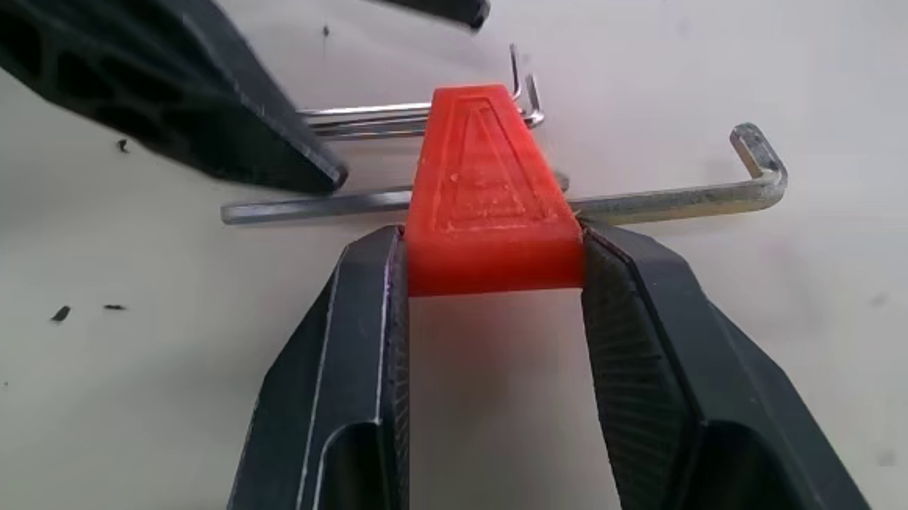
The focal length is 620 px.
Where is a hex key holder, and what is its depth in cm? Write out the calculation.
Pixel: (485, 204)
Edge pixels: (413, 193), (558, 184)
Span in pixels = sqrt((558 - 413)**2 + (193 - 184)**2) = 145 px
Physical span ~ 2.4 cm
Distance from the camera = focal length * physical span / span in pixels = 620 * 2.4 / 145 = 10.3 cm
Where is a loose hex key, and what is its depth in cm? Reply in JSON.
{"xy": [672, 201], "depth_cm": 12.6}
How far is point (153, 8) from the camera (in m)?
0.077
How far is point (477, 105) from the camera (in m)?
0.126
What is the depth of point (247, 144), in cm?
8.4
